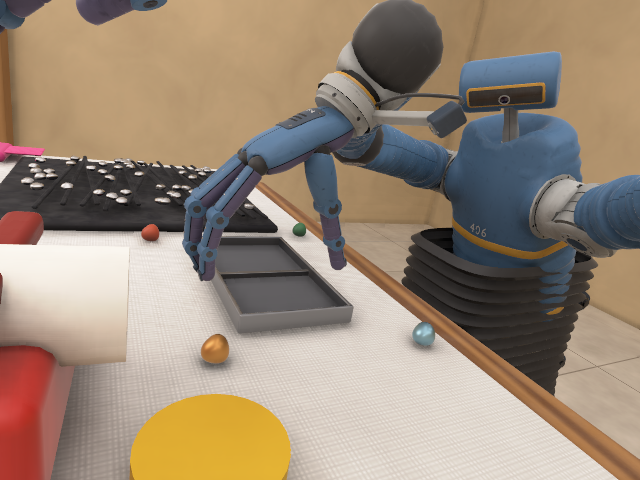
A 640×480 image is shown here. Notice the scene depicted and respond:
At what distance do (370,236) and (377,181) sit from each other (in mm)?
601

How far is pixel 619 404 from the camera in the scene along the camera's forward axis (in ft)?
6.103

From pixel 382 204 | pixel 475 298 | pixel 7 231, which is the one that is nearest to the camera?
pixel 7 231

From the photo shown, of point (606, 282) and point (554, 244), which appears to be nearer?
point (554, 244)

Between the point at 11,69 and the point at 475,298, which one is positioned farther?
the point at 11,69

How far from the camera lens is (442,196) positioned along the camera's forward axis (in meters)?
4.244

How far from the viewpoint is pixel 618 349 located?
7.793 ft

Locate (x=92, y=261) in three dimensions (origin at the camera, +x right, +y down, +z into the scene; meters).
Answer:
(-0.162, 0.015, 0.304)

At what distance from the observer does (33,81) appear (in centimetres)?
261.7

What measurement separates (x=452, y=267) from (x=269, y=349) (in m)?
0.674

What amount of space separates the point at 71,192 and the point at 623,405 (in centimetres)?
223.0

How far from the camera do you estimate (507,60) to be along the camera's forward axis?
0.931 metres

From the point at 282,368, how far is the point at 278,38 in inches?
123.96

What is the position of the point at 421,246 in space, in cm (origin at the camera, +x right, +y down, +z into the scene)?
(26.7, 1.7, 112.4)

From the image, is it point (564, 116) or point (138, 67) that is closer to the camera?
point (138, 67)

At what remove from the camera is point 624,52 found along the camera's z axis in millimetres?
2778

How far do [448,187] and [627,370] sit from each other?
173.3 cm

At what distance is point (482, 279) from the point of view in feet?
3.321

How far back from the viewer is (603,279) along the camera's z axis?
9.478 ft

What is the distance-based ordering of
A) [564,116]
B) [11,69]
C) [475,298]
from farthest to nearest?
1. [564,116]
2. [11,69]
3. [475,298]

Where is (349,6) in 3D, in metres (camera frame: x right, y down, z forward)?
(0.227, -1.798, 3.295)

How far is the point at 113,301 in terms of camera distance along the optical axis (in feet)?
0.970

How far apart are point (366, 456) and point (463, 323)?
73.5 cm
